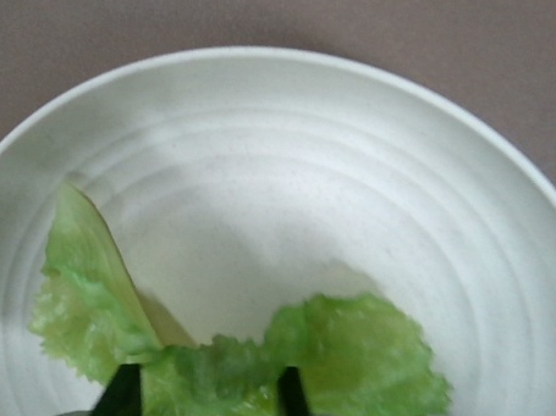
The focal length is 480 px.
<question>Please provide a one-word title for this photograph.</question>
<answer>Lettuce</answer>
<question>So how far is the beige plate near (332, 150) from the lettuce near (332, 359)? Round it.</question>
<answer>7 centimeters.</answer>
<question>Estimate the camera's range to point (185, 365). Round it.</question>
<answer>15 centimeters.</answer>
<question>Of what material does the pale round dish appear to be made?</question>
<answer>The dish appears to be made of plastic or ceramic.</answer>
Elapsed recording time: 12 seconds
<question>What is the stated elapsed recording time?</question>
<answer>12 seconds</answer>
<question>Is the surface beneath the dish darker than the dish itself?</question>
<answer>Yes, it is darker.</answer>
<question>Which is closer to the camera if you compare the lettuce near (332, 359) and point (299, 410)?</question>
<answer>Point (299, 410).</answer>
